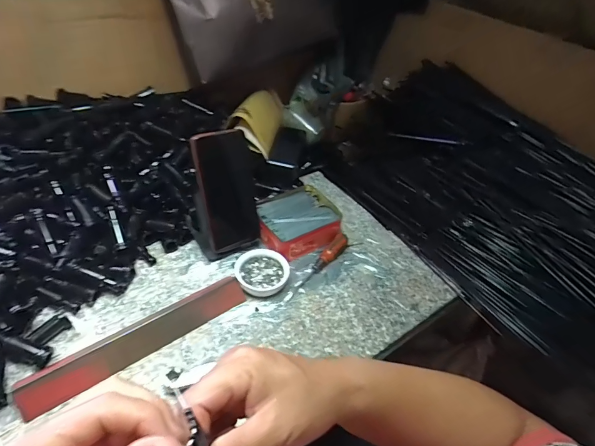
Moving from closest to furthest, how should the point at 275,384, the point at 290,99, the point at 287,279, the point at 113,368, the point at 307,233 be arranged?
the point at 275,384
the point at 113,368
the point at 287,279
the point at 307,233
the point at 290,99

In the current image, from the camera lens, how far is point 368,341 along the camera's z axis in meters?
0.48

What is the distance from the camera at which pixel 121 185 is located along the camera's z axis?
548mm

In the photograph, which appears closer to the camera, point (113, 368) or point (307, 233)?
point (113, 368)

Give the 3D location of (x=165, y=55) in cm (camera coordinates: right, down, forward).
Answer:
(-24.3, -30.7, 67.9)

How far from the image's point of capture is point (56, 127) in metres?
0.57

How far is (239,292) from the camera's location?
1.655ft

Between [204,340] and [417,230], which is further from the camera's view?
[417,230]

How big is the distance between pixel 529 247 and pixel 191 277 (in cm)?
50.5

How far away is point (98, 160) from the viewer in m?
0.58

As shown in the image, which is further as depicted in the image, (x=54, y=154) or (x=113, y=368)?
(x=54, y=154)

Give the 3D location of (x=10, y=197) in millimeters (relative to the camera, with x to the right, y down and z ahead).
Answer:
(-392, -36, 506)

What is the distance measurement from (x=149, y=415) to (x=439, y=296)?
467 millimetres

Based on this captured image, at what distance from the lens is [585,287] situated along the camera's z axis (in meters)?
0.49

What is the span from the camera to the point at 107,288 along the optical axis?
47.9 cm

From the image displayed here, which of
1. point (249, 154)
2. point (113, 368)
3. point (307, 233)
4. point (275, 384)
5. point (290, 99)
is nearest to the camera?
point (275, 384)

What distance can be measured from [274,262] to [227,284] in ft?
0.26

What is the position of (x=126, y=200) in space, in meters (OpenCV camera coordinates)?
(-0.251, -0.033, 0.542)

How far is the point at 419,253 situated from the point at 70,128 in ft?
1.94

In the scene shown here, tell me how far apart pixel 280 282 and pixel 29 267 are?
32.5 cm

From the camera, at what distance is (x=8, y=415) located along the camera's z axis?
0.38 m

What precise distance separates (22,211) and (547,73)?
82.3 centimetres

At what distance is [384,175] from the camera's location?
728 mm
